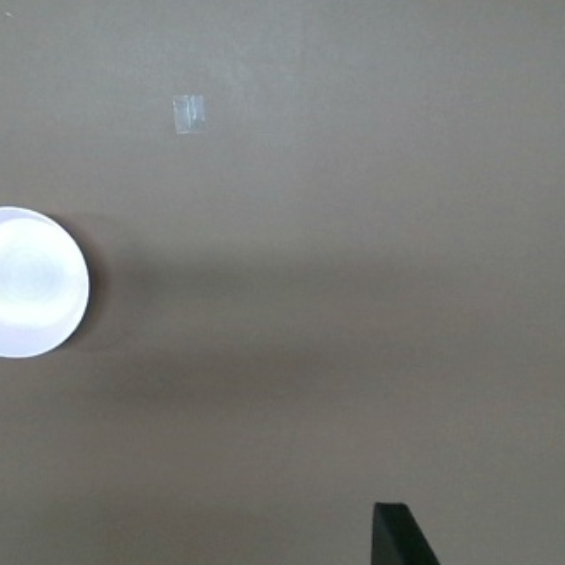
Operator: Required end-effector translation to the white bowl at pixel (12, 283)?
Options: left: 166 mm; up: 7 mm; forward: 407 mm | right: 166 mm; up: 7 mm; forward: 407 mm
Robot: left: 166 mm; up: 7 mm; forward: 407 mm
